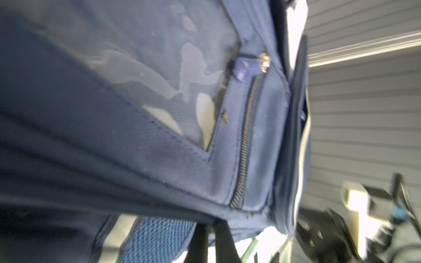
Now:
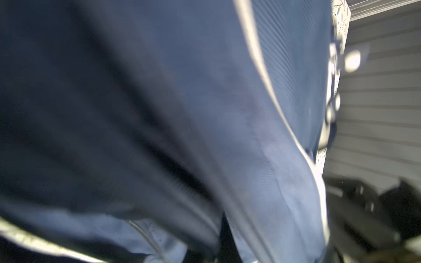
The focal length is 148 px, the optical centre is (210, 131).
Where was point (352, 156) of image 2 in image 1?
[317, 187]
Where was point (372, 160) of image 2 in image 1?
[334, 190]
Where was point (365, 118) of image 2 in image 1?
[323, 150]
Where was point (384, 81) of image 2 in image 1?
[334, 119]
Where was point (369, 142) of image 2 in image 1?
[329, 173]
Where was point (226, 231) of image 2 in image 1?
on the gripper
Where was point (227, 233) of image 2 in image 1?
on the gripper
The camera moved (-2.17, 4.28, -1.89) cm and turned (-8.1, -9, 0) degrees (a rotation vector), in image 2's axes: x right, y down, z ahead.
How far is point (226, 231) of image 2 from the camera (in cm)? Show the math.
Same point in image 1: it moves with the camera, so can't triangulate
Depth: about 7.2 cm
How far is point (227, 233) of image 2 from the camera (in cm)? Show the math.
Same point in image 1: it moves with the camera, so can't triangulate
Depth: about 7.1 cm
